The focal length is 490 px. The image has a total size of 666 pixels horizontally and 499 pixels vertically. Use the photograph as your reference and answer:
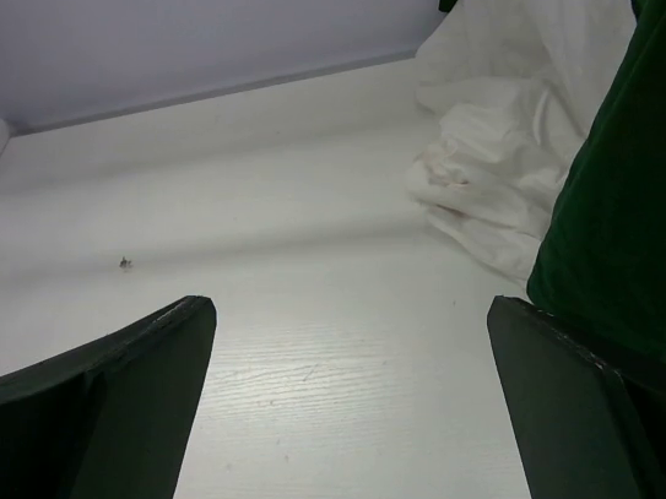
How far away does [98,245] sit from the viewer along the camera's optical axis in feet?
1.95

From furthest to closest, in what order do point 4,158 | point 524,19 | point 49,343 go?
point 4,158, point 49,343, point 524,19

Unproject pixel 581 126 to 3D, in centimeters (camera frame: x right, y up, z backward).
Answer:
(23.1, 11.4, -43.6)

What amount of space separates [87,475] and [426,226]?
0.43 metres

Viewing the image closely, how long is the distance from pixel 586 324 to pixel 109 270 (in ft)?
1.65

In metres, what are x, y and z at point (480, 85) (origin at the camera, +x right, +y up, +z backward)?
(0.158, 0.176, -0.508)

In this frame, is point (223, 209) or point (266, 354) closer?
point (266, 354)

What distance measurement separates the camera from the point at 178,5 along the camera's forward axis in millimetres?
602

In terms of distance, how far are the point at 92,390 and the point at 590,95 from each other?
347 millimetres

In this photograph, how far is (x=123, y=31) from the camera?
2.085ft

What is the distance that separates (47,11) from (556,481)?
744 millimetres

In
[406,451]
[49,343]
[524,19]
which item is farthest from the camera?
[49,343]

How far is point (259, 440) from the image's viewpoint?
0.43 m

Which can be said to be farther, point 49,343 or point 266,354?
point 49,343

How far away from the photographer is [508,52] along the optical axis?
20.11 inches

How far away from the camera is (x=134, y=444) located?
0.10m

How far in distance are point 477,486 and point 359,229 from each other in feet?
0.85

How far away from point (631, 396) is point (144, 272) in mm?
547

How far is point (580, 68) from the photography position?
313 mm

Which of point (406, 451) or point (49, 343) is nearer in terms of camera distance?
point (406, 451)

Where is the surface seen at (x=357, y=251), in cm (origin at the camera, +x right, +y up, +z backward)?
(2.5, -0.2, -49.3)

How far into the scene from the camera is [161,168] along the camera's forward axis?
634 mm

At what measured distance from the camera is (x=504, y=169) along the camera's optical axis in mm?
461
